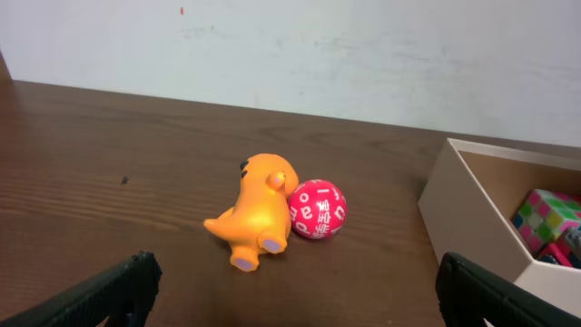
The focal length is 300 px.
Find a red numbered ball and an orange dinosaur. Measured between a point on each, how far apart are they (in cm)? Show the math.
Red numbered ball: at (318, 203), depth: about 29.1 cm
Orange dinosaur: at (252, 225), depth: about 25.4 cm
Gap across the image: about 6.1 cm
Depth gap = 29.1 - 25.4 = 3.7 cm
Straight-line distance = sqrt(gap across the image^2 + depth gap^2) = sqrt(6.1^2 + 3.7^2) = 7.1 cm
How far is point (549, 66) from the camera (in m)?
0.549
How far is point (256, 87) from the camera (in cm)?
58.7
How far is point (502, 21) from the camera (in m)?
0.510
